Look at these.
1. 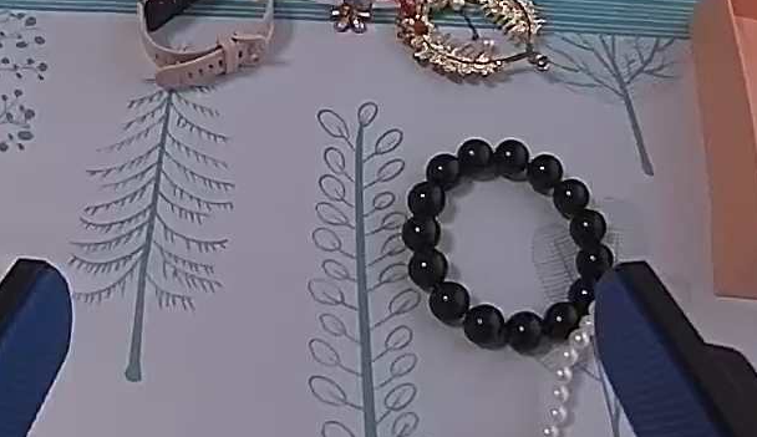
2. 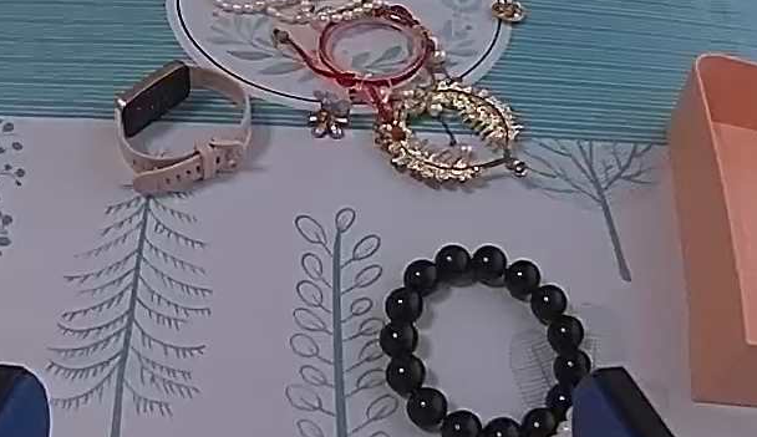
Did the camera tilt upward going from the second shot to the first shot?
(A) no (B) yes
(A) no
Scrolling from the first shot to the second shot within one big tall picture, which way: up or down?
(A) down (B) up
(B) up
